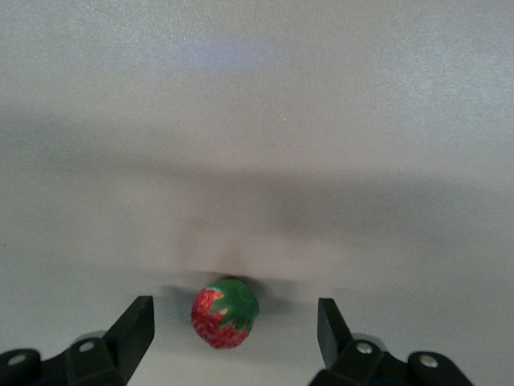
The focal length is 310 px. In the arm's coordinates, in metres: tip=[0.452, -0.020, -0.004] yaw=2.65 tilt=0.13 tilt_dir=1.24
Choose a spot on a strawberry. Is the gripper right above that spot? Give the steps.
Strawberry: at (226, 307)
Going straight down, the gripper lands at: (238, 307)
Gap right in the picture ≈ -0.004 m
Gap up in the picture ≈ 0.012 m
Picture right, in the arm's axes = (cos(yaw), sin(yaw)) = (cos(2.65), sin(2.65)) = (-0.882, 0.472)
Picture up, in the arm's axes = (-sin(yaw), cos(yaw)) = (-0.472, -0.882)
Move = gap right × picture right + gap up × picture up = -0.004 × (-0.882, 0.472) + 0.012 × (-0.472, -0.882) = (-0.002, -0.012) m
New position = tip + move = (0.452, -0.020) + (-0.002, -0.012) = (0.450, -0.032) m
Distance to move = √((-0.002)² + (-0.012)²) = 0.012 m
Lined up (within 0.02 m)? 0.012 < 0.02, so yes
